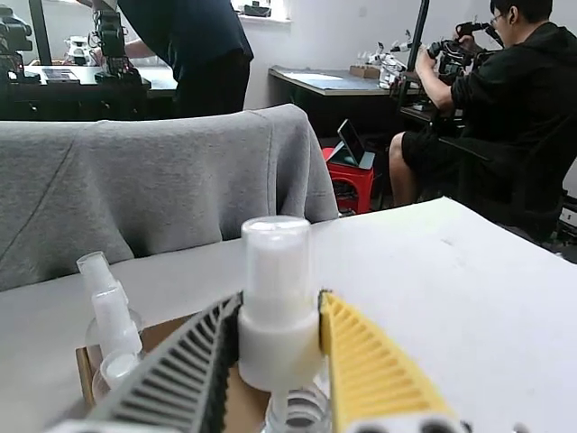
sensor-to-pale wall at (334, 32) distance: 2.62 m
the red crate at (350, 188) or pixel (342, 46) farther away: pixel (342, 46)
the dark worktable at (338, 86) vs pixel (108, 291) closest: pixel (108, 291)
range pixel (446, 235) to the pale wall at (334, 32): 2.30 m
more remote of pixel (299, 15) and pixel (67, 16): pixel (299, 15)
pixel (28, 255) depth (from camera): 0.49 m
